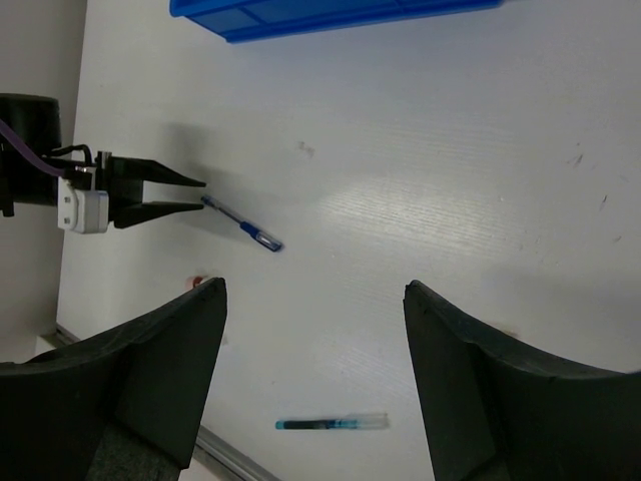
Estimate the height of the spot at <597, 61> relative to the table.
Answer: It's 0.0 cm up.
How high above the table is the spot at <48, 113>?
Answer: It's 16.8 cm up.
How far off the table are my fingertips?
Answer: I'd estimate 23.3 cm.
